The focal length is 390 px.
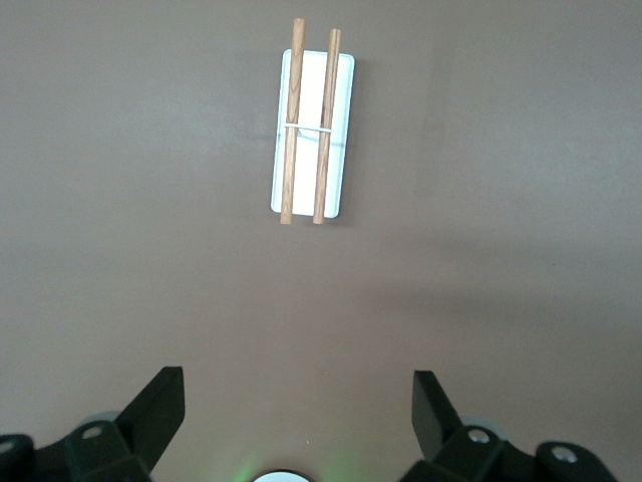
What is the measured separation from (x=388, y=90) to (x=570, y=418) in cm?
61.4

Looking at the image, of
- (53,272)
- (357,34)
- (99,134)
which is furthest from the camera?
(53,272)

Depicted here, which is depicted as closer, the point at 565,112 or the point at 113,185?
the point at 565,112

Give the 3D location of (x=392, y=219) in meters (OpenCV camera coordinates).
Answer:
(0.107, -0.041, 0.610)

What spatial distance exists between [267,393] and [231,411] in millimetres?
75

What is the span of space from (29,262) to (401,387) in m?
0.663

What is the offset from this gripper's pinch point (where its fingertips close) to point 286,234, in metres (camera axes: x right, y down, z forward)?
(-0.050, -0.080, 0.458)

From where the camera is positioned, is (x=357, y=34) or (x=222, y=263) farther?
(x=222, y=263)

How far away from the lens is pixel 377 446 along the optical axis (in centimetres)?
67.5

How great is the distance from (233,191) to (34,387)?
1.675ft

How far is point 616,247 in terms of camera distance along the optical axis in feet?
1.964

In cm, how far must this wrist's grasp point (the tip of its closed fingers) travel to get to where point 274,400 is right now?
55.2

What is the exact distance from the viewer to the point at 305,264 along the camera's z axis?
0.629 m

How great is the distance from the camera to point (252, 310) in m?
0.647

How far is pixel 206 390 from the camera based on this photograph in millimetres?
674

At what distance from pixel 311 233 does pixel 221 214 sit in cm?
14.8

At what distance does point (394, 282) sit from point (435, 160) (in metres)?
0.201

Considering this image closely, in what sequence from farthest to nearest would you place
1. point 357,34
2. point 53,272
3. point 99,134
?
point 53,272, point 99,134, point 357,34

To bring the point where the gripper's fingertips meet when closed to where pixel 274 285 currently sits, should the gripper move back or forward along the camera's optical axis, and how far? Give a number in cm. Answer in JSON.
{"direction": "forward", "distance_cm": 47.3}

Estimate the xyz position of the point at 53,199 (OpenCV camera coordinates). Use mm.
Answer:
(-443, -75, 631)

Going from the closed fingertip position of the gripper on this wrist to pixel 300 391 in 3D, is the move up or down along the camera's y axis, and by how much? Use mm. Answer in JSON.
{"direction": "down", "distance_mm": 188}

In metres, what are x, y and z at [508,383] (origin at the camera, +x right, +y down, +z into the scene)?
(0.307, 0.230, 0.644)

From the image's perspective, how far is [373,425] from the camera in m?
0.669

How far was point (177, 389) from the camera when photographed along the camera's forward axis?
5.83 inches

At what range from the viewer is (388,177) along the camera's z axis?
0.600 m

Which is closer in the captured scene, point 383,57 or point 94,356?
point 383,57

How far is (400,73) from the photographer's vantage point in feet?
1.882
